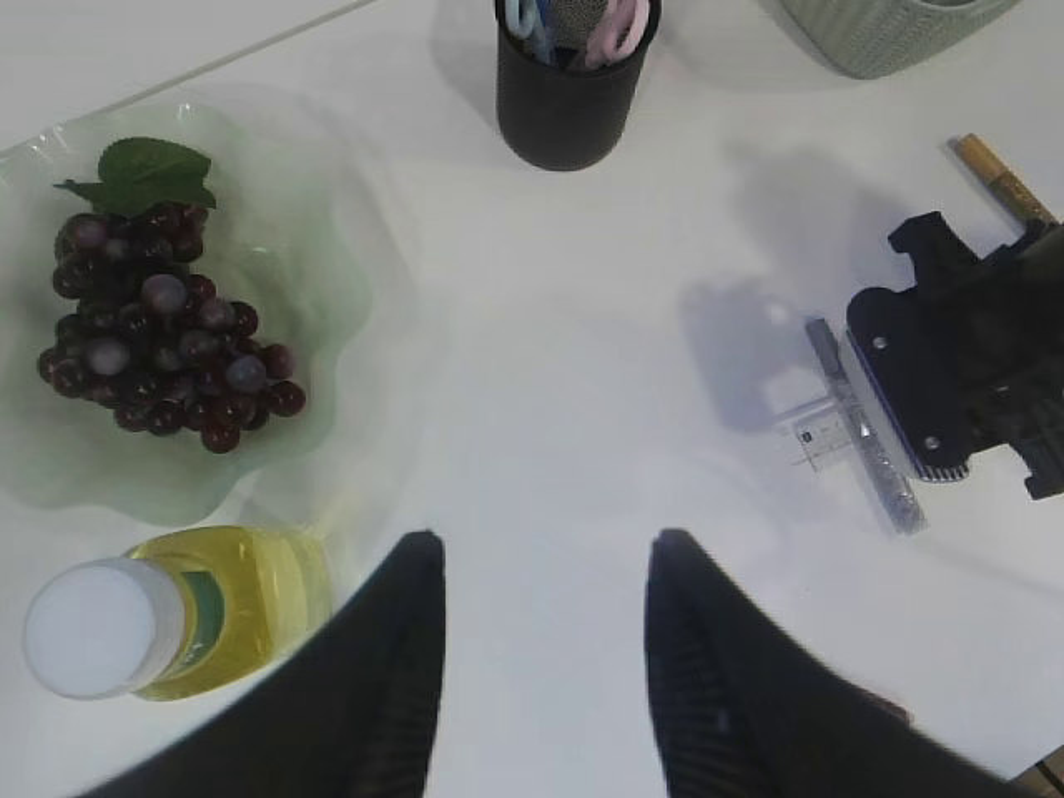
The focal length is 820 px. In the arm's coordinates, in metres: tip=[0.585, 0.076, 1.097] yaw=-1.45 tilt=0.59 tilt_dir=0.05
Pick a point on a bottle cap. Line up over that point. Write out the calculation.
Bottle cap: at (105, 624)
Where the gripper would land: (506, 560)
Gap right in the image ≈ -0.120 m
Gap up in the image ≈ -0.017 m
Image right, in the arm's axes = (cos(yaw), sin(yaw)) = (cos(-1.45), sin(-1.45)) = (0.121, -0.993)
Image up, in the arm's axes = (-sin(yaw), cos(yaw)) = (0.993, 0.121)
Move = gap right * image right + gap up * image up = -0.120 * (0.121, -0.993) + (-0.017) * (0.993, 0.121) = (-0.031, 0.117) m
Target = tip + move = (0.585, 0.076) + (-0.031, 0.117) = (0.554, 0.193) m
Length of the move = sqrt((-0.031)^2 + 0.117^2) = 0.121 m
Lined up to begin with (within 0.02 m)? 0.121 >= 0.02, so no
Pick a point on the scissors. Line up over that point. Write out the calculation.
Scissors: at (610, 45)
Where the gripper would land: (506, 560)
Gap right in the image ≈ 0.044 m
Gap up in the image ≈ 0.248 m
Image right, in the arm's axes = (cos(yaw), sin(yaw)) = (cos(-1.45), sin(-1.45)) = (0.121, -0.993)
Image up, in the arm's axes = (-sin(yaw), cos(yaw)) = (0.993, 0.121)
Move = gap right * image right + gap up * image up = 0.044 * (0.121, -0.993) + 0.248 * (0.993, 0.121) = (0.252, -0.014) m
Target = tip + move = (0.585, 0.076) + (0.252, -0.014) = (0.837, 0.062) m
Length of the move = sqrt(0.252^2 + (-0.014)^2) = 0.252 m
Lined up to begin with (within 0.02 m)? 0.252 >= 0.02, so no
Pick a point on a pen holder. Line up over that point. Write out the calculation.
Pen holder: at (562, 117)
Where the gripper would land: (506, 560)
Gap right in the image ≈ 0.024 m
Gap up in the image ≈ 0.234 m
Image right, in the arm's axes = (cos(yaw), sin(yaw)) = (cos(-1.45), sin(-1.45)) = (0.121, -0.993)
Image up, in the arm's axes = (-sin(yaw), cos(yaw)) = (0.993, 0.121)
Move = gap right * image right + gap up * image up = 0.024 * (0.121, -0.993) + 0.234 * (0.993, 0.121) = (0.235, 0.004) m
Target = tip + move = (0.585, 0.076) + (0.235, 0.004) = (0.820, 0.080) m
Length of the move = sqrt(0.235^2 + 0.004^2) = 0.235 m
Lined up to begin with (within 0.02 m)? 0.235 >= 0.02, so no
